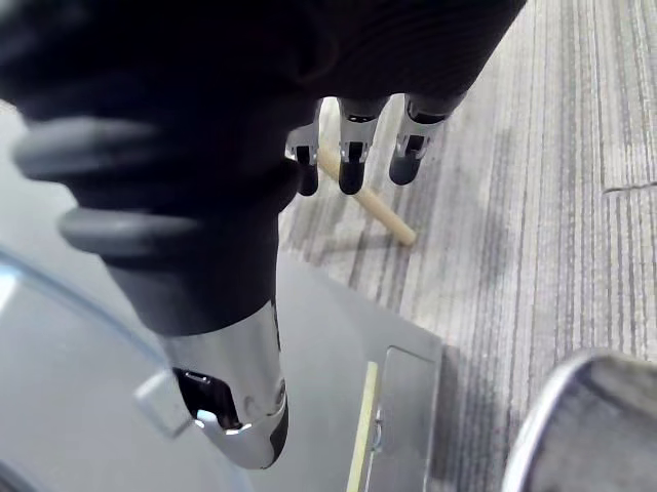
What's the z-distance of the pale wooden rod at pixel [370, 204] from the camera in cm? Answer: 40.1 cm
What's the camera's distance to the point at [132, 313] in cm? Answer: 14.2 cm
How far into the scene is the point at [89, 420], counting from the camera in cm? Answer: 12.9 cm
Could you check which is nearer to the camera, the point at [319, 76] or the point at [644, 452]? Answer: The point at [319, 76]
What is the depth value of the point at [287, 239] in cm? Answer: 70.9 cm
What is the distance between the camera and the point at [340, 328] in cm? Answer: 23.4 cm
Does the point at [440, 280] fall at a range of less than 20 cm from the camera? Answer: No
